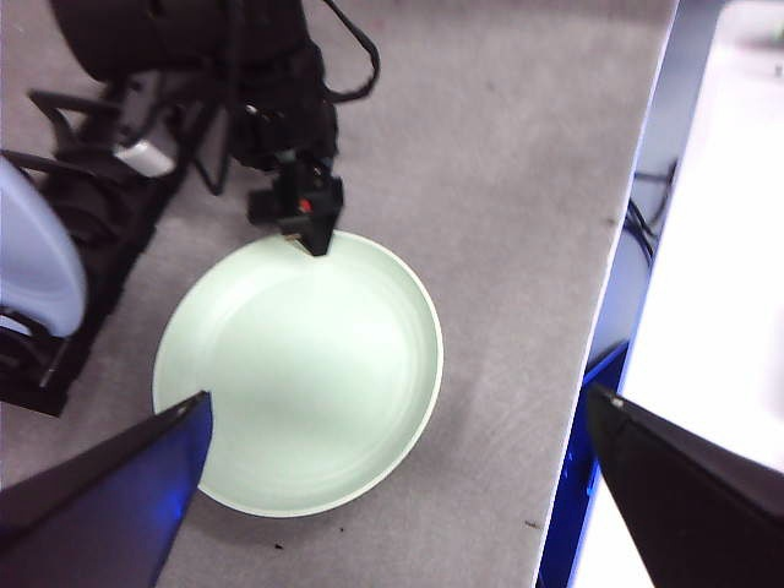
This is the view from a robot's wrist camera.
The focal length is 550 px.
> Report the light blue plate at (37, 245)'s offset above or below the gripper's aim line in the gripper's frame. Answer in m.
0.021m down
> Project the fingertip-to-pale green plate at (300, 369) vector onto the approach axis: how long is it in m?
0.238m
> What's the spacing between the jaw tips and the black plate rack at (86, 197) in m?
0.416m
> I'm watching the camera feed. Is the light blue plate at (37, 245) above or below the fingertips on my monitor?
Above
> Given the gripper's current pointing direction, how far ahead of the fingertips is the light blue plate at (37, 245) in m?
0.220m
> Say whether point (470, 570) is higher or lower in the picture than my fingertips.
Lower
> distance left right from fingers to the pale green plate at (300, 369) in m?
0.072m left
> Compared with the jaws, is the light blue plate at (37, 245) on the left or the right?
Left
